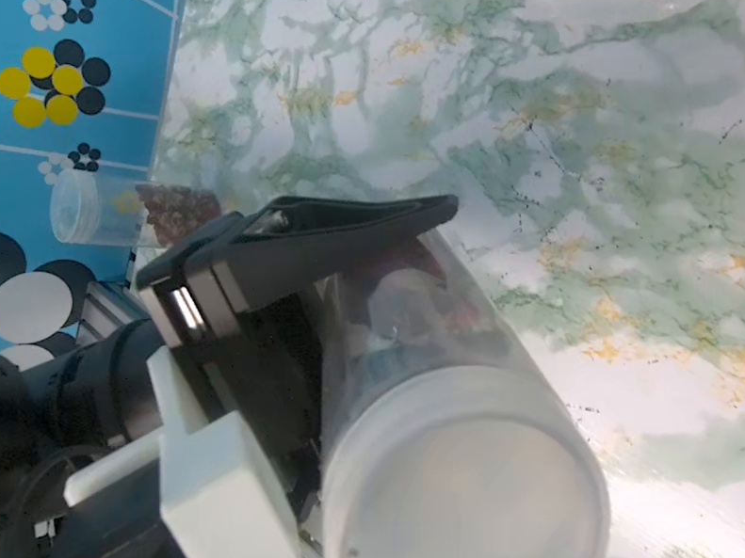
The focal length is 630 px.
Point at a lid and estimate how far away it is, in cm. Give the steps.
Pixel: (463, 482)
Edges: (323, 526), (608, 511)
Apparent size = sqrt((608 - 323)^2 + (526 - 511)^2) = 285 px
Physical size: about 5.1 cm
Depth = focal length * physical size / apparent size = 630 * 5.1 / 285 = 11.3 cm
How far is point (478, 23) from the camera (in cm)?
40.9
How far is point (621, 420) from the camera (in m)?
0.343
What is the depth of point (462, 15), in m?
0.417
